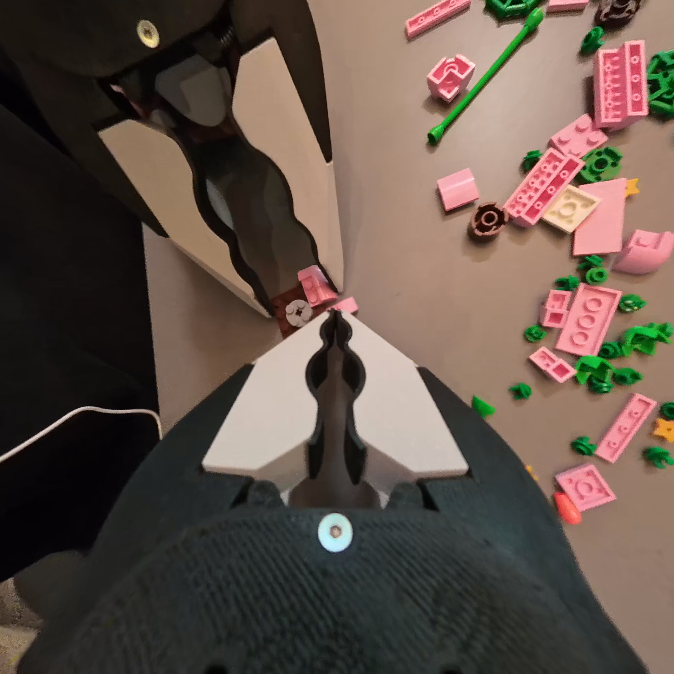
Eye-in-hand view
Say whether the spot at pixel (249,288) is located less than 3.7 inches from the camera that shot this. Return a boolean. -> false
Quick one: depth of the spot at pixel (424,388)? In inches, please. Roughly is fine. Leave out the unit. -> 3
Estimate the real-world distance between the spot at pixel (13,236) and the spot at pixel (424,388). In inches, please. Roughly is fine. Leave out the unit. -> 10
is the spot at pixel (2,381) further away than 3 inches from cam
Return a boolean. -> true
